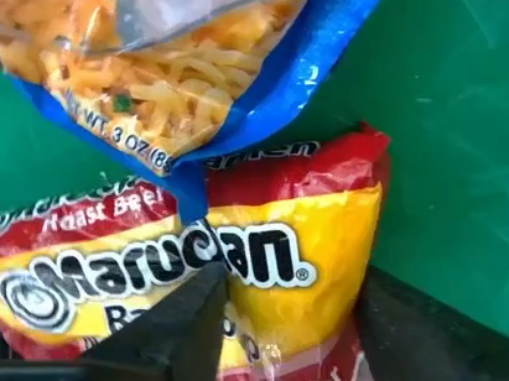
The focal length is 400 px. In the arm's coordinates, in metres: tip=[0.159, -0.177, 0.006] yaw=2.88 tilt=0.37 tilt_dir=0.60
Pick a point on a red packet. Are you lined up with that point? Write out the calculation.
Red packet: at (263, 267)
Where the gripper would land: (290, 279)
Error right in the picture ≈ -0.005 m
Error up in the picture ≈ 0.016 m
Picture right, in the arm's axes = (cos(yaw), sin(yaw)) = (cos(2.88), sin(2.88)) = (-0.966, 0.259)
Picture up, in the arm's axes = (-sin(yaw), cos(yaw)) = (-0.259, -0.966)
Move = error right × picture right + error up × picture up = -0.005 × (-0.966, 0.259) + 0.016 × (-0.259, -0.966) = (0.001, -0.017) m
Target = tip + move = (0.159, -0.177) + (0.001, -0.017) = (0.160, -0.194) m
Distance to move = √(0.001² + (-0.017)²) = 0.017 m
Lined up (within 0.02 m)? 0.017 < 0.02, so yes
